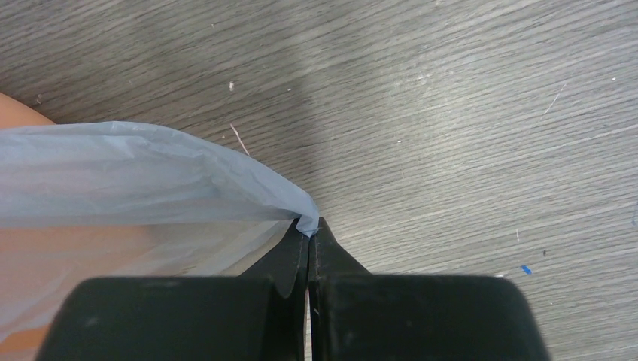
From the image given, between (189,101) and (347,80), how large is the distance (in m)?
0.07

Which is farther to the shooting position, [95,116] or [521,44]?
[95,116]

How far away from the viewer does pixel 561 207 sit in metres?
0.16

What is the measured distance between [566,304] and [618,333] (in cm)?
3.9

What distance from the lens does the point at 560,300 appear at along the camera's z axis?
0.18 m

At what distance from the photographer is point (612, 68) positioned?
0.14m

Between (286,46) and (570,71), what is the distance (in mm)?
122

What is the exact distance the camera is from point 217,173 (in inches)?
5.99

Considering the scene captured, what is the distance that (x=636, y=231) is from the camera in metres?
0.16

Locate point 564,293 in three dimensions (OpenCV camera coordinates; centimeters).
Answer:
(13.9, 6.1, 18.0)

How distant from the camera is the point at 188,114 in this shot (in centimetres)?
15.3

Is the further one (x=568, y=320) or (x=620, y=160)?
(x=568, y=320)

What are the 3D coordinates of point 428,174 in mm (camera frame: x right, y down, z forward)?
(55, -5, 158)

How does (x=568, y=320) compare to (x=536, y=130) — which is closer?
(x=536, y=130)

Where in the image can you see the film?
(150, 173)

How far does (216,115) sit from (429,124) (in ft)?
0.33

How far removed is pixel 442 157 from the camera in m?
0.15

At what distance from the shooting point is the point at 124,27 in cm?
14.0
